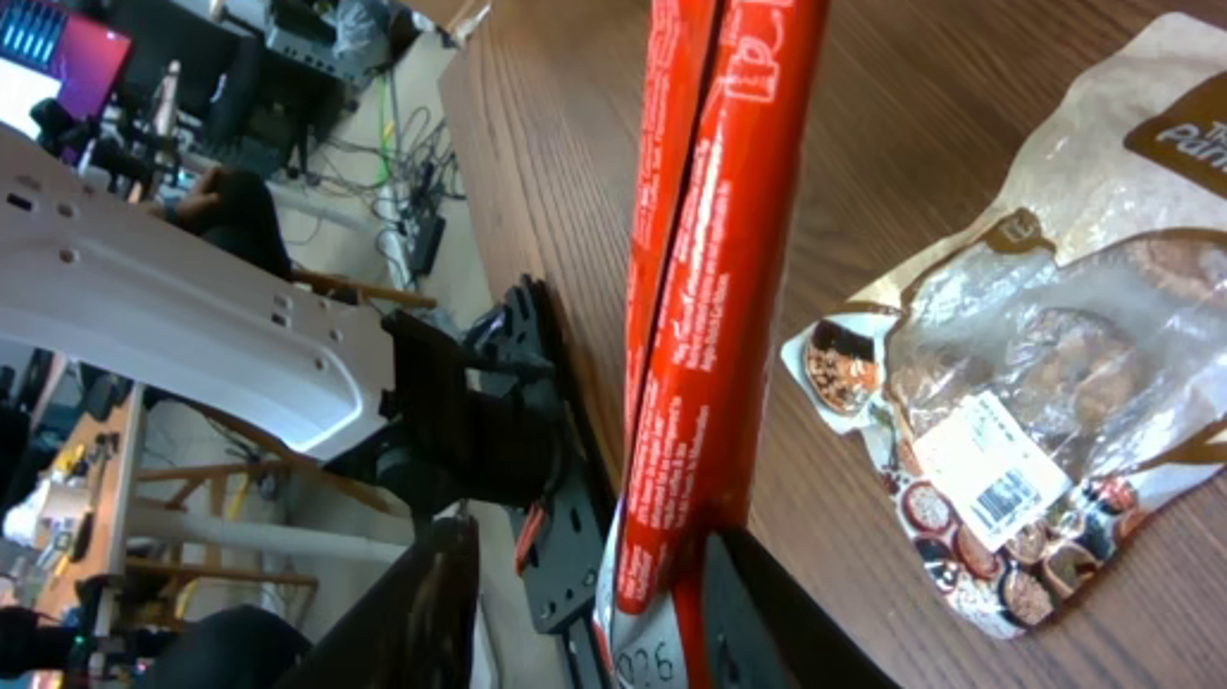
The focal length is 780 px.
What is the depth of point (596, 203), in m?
0.60
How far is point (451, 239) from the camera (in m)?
3.05
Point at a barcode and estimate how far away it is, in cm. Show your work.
Position in the image: (1008, 494)
Endpoints: (982, 519), (1027, 483)
Size in the image = sqrt((1027 - 982)^2 + (519 - 483)^2) = 58 px
Physical size: about 2.1 cm
Depth = focal length * physical size / size in the image = 780 * 2.1 / 58 = 28.2 cm
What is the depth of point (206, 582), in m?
3.21
